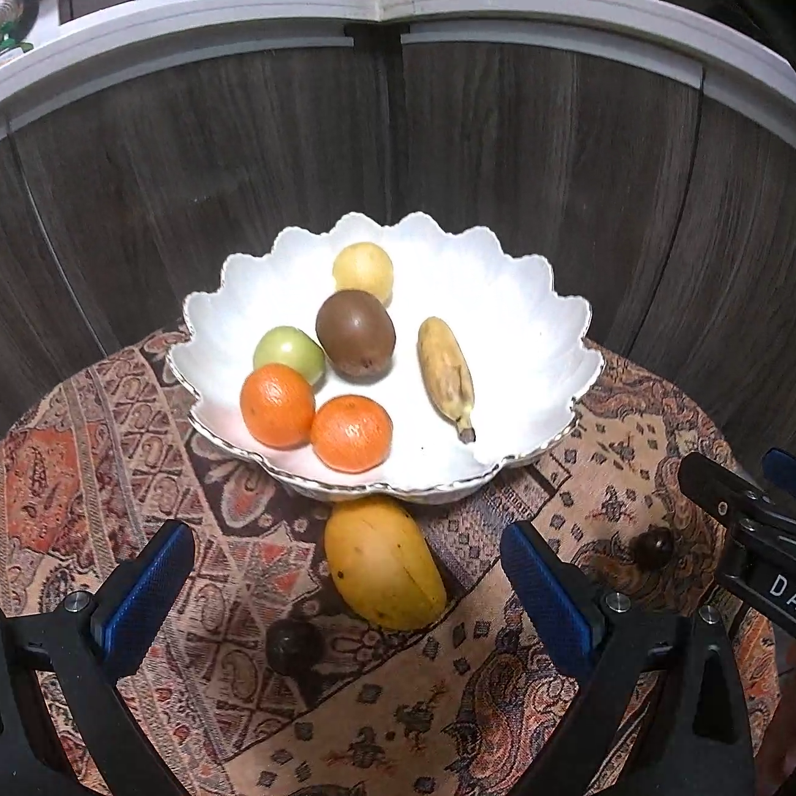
To reach the speckled yellow fruit located at (380, 562), the white scalloped plate located at (520, 335) would have to move horizontally in the image, toward the left.
Along the camera's depth axis, the speckled yellow fruit located at (380, 562) relative to the pale yellow fruit located at (363, 266) is closer.
With the white scalloped plate located at (520, 335) as the reference, the pale yellow fruit located at (363, 266) lies to the left in the picture.
Toward the speckled yellow fruit located at (380, 562), the white scalloped plate located at (520, 335) must move in the image in this vertical direction: down.
Going from the pale yellow fruit located at (363, 266) to the brown fruit located at (356, 332) in camera left/right, up/down and forward/back terms: 0.007 meters left, 0.069 meters down and 0.054 meters back.
The green fruit located at (288, 346) is placed, relative to the white scalloped plate located at (520, 335), to the left in this shot.
